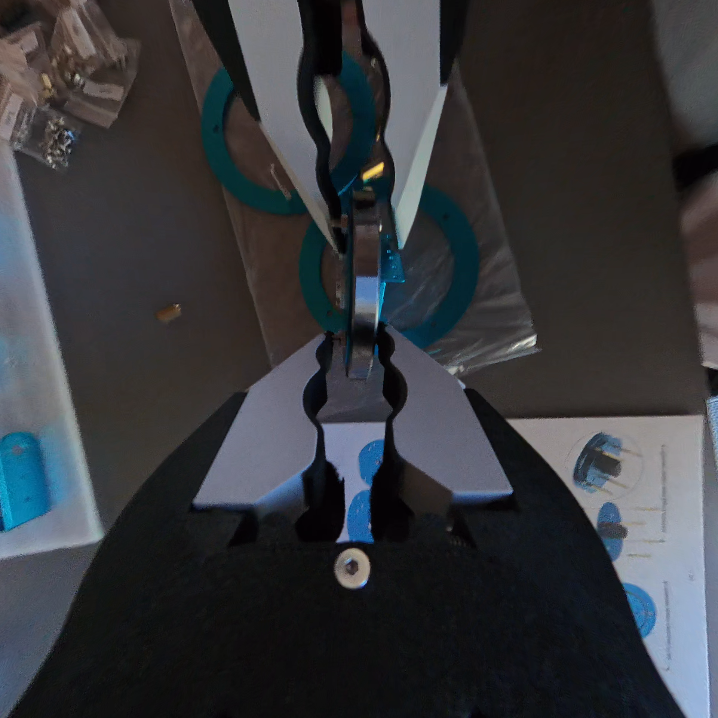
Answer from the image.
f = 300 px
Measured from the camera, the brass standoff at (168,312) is 21.4 centimeters away.
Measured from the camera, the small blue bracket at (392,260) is 15.2 centimeters away.
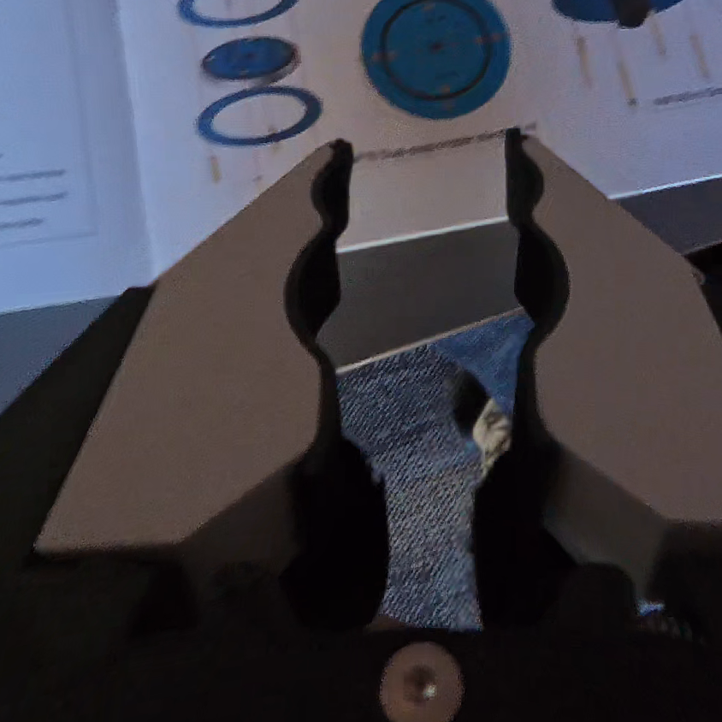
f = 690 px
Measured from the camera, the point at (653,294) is 8.8 centimeters away.
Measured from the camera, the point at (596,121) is 16.4 centimeters away.
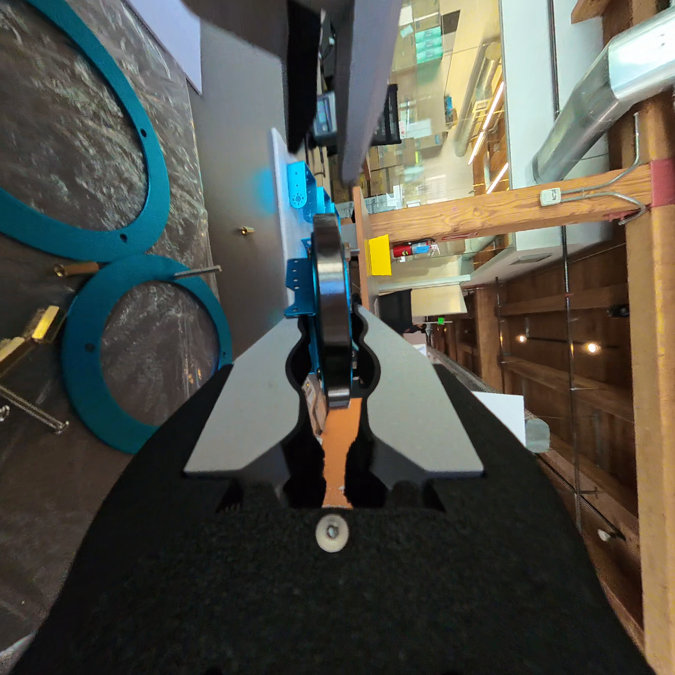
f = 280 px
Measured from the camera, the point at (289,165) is 39.4 centimeters away.
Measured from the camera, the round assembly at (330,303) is 10.1 centimeters away.
